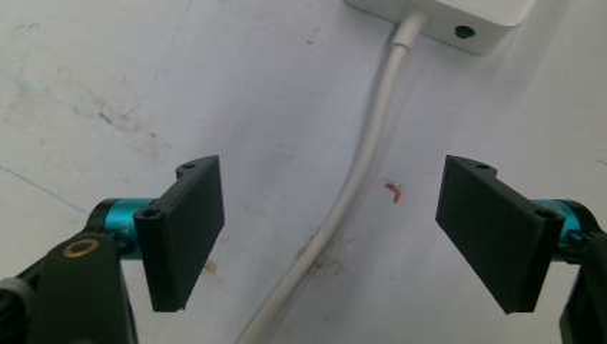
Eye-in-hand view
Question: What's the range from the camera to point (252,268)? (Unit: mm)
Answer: 171 millimeters

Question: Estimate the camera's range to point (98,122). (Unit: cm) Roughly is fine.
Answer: 19 centimeters

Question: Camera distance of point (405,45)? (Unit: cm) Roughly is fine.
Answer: 15 centimeters

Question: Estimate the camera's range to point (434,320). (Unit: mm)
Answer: 159 millimeters

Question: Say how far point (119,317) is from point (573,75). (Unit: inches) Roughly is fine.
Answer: 8 inches

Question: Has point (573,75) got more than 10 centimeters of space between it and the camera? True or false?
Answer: true

